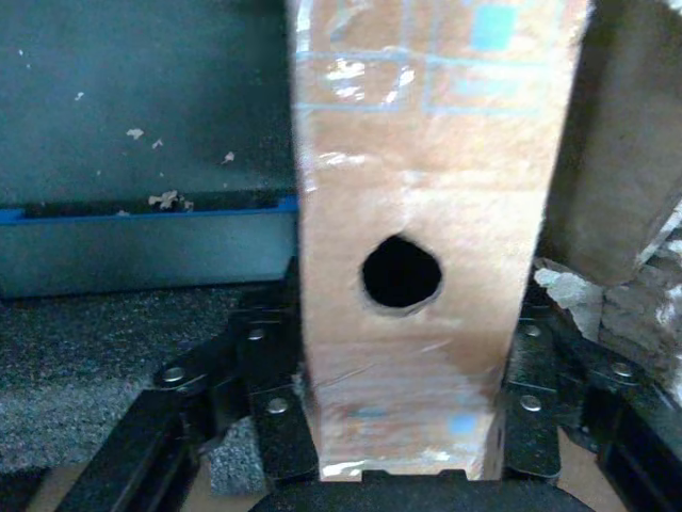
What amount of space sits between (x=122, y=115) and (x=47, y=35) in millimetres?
42

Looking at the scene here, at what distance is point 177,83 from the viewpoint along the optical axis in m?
0.22

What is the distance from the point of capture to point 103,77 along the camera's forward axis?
218mm

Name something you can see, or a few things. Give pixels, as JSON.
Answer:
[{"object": "taped cardboard box", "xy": [415, 181]}]

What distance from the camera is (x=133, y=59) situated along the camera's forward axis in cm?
21.7

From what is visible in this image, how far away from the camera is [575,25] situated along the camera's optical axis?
80mm

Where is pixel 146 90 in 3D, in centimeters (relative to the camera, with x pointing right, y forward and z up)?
(-9.2, 22.3, 7.8)

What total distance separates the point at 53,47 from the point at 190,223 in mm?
96

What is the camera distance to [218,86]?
227mm

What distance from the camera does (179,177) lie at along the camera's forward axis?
24.0 cm

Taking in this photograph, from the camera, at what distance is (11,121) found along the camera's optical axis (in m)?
0.22

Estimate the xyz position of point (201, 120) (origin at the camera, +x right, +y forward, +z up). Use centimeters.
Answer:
(-6.8, 23.2, 6.7)

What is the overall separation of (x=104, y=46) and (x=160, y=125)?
40 mm

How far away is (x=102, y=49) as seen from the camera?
21.4cm
